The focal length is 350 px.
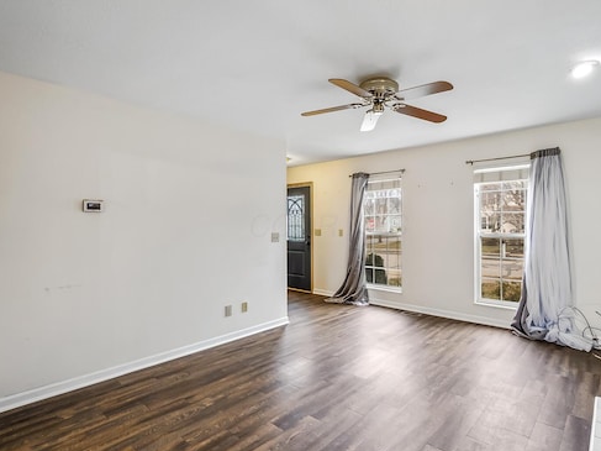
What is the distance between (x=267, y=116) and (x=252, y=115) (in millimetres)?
150

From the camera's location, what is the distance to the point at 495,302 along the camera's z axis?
4430 millimetres

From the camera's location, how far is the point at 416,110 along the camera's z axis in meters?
2.67

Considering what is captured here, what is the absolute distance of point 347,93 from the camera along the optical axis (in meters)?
2.89

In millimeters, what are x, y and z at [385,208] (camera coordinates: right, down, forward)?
(1414, -282, 5659)

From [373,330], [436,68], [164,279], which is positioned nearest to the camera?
[436,68]

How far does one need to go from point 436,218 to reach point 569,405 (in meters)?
2.86

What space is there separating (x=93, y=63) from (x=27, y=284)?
5.61 ft

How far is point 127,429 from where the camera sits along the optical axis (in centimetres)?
239

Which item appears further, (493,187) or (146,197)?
(493,187)

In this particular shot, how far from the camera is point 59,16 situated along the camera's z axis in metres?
1.99

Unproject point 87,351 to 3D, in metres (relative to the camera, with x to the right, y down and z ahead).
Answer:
(-1.77, 1.05, 3.10)

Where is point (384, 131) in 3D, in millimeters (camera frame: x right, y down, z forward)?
(1034, -1140, 4198)

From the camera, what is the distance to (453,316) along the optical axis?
4722 millimetres

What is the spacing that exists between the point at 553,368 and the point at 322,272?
3953 mm

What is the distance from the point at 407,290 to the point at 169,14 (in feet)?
15.1

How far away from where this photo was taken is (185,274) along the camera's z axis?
374 centimetres

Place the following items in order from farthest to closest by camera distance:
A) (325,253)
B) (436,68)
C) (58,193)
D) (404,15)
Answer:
(325,253), (58,193), (436,68), (404,15)

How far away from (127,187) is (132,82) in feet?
3.09

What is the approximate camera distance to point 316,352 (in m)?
3.62

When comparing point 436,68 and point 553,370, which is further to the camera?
point 553,370

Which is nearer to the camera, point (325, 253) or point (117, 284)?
point (117, 284)

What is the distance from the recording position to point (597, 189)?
3.52 m
